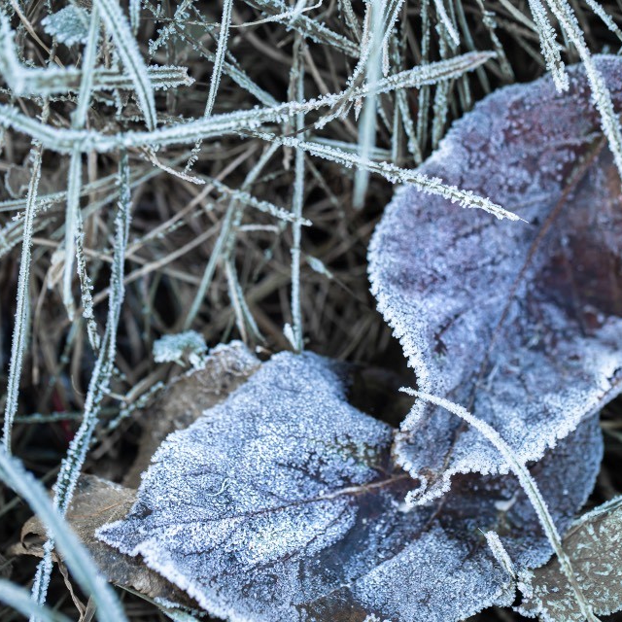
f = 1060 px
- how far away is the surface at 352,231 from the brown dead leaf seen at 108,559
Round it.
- 9 centimetres
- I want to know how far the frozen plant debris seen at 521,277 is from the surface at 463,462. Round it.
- 4 centimetres
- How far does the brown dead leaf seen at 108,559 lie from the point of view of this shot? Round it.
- 17 centimetres
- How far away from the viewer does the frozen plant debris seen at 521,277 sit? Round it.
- 20 centimetres
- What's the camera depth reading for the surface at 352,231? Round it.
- 23 centimetres
